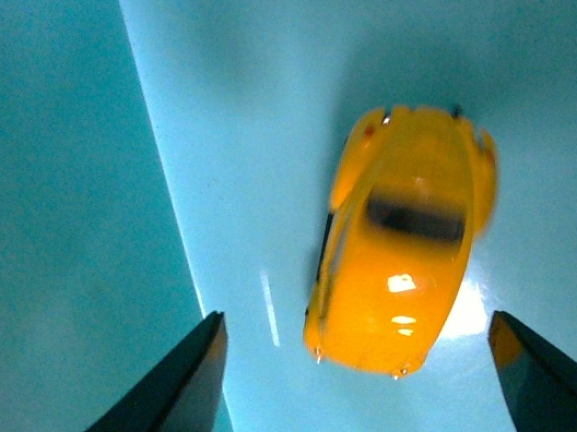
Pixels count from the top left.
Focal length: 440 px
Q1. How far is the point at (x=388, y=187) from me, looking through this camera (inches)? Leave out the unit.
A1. 4.4

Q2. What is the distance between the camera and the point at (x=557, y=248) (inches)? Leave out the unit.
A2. 5.8

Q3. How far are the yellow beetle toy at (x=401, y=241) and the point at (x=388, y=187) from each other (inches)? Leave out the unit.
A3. 0.6

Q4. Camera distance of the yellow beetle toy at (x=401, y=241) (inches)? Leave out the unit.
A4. 4.3

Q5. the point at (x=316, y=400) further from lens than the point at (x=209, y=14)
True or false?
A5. true

